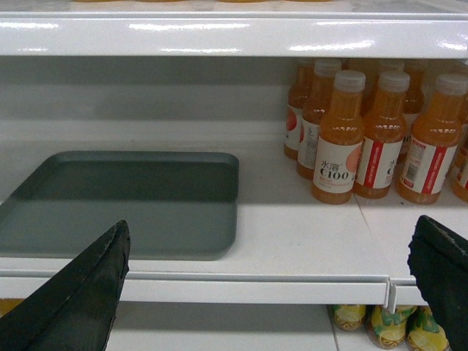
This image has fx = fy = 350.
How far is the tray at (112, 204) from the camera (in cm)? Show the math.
Physical span ≈ 35.3 cm
Edge pixels: (2, 203), (236, 206)
Apparent span = √((236 - 2)² + (206 - 203)²) = 234 px
Distance from the camera = focal length · physical span / apparent span = 350 · 35.3 / 234 = 52.8 cm
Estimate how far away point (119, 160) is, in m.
0.638
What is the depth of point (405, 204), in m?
0.529
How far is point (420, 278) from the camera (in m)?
0.094
